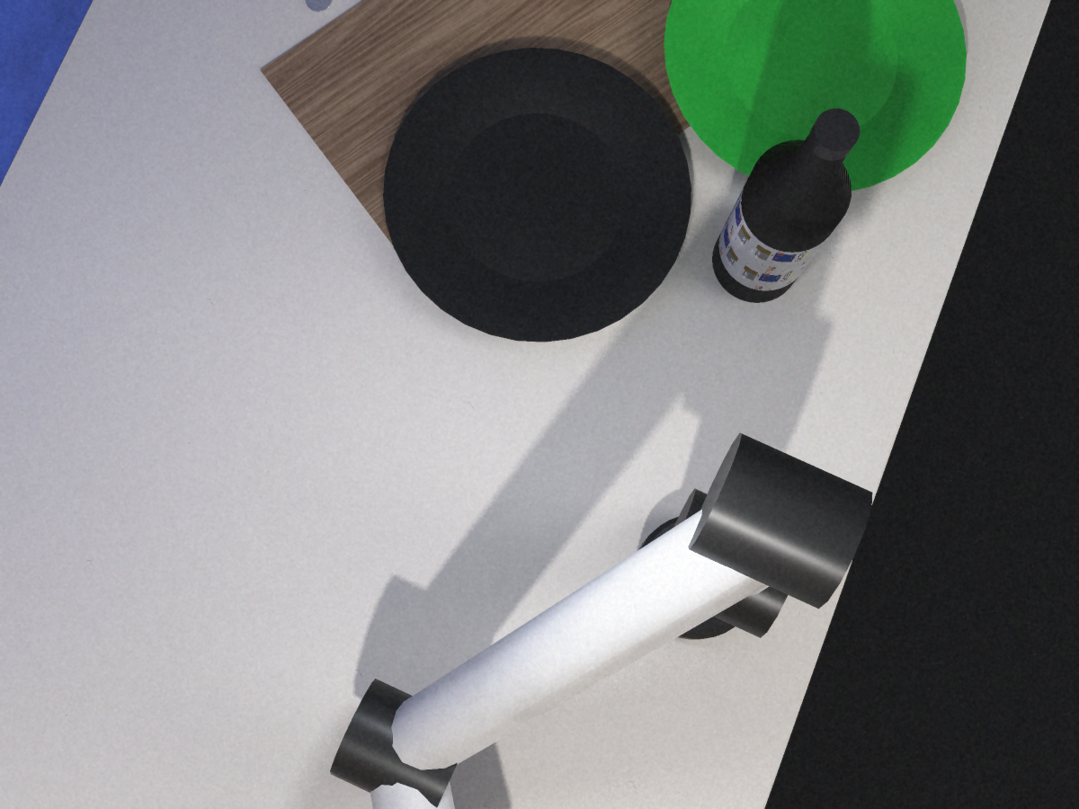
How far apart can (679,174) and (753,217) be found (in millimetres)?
185

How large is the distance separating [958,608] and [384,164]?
4.076 feet

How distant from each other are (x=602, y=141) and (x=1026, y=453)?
115.7 centimetres

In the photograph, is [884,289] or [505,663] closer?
[505,663]

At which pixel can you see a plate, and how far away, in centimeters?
[537,194], 120.7 centimeters

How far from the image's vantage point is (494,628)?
1.144m

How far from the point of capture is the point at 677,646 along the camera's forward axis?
1145 mm

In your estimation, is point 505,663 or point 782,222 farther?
point 782,222

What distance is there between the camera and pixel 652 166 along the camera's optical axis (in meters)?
1.206

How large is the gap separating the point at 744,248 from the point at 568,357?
18.5cm

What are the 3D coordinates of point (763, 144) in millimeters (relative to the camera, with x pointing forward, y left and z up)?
(1214, -196, 228)

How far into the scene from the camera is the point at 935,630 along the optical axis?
204.9 cm

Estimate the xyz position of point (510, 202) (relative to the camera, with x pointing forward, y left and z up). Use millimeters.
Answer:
(1205, 25, 175)

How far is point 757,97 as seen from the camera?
4.029 ft

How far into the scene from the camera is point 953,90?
47.95 inches

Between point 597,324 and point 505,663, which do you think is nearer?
point 505,663

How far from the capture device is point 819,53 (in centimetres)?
123.7

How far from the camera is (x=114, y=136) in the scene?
1213mm
